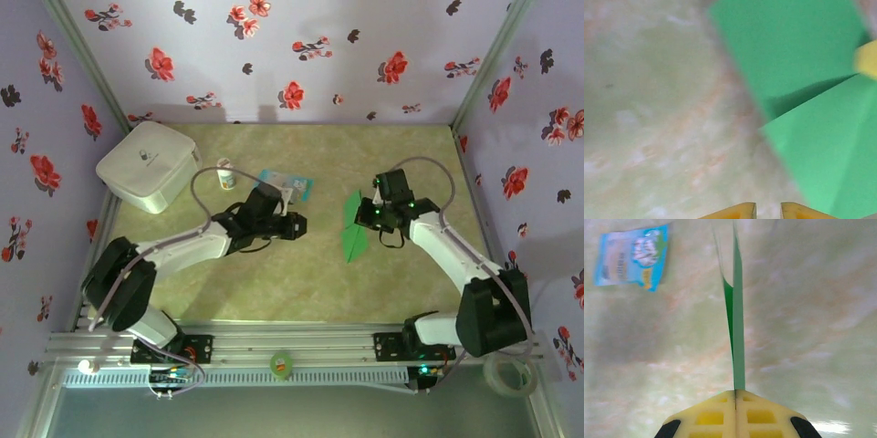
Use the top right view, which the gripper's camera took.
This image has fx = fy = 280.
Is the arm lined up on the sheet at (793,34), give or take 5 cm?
Yes.
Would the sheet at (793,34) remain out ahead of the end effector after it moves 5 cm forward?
Yes.
